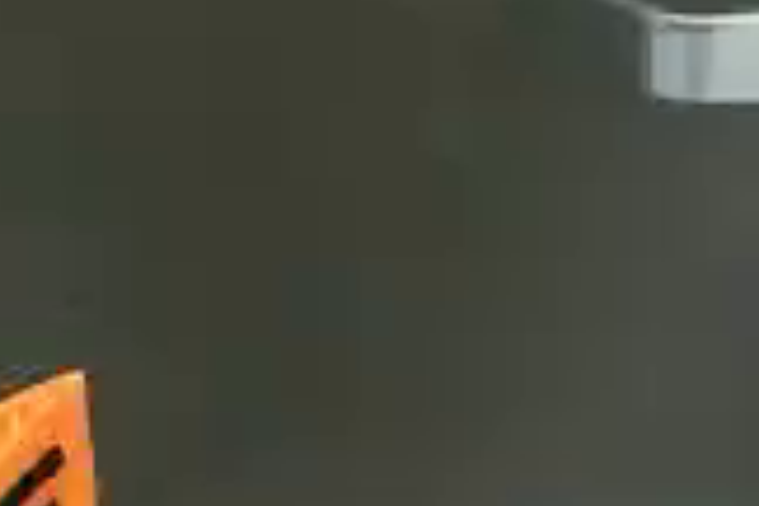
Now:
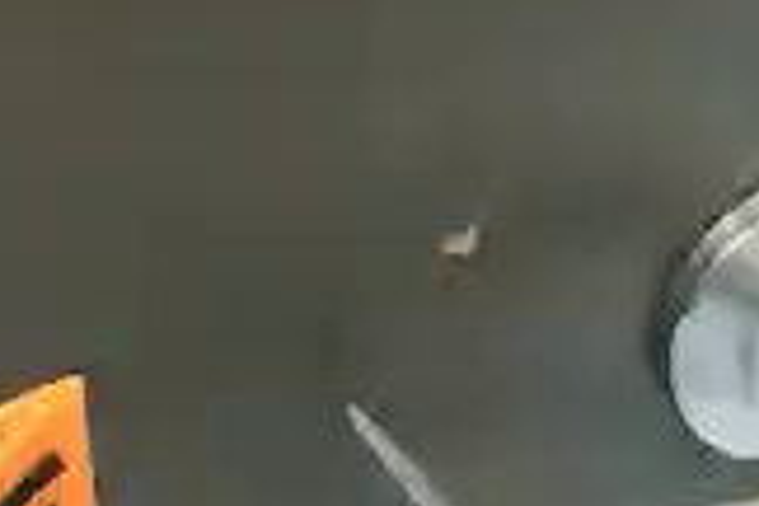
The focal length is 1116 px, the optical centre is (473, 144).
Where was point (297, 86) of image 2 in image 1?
out of view
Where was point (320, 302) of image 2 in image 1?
out of view
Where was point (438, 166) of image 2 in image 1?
out of view
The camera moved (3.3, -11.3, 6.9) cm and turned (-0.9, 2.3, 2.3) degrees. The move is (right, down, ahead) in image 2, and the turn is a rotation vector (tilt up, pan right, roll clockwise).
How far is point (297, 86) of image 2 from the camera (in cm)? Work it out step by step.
In image 1: out of view, so can't triangulate
Depth by eye ~ 22.2 cm
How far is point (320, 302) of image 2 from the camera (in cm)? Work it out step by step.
In image 1: out of view, so can't triangulate
Depth by eye ~ 24.8 cm
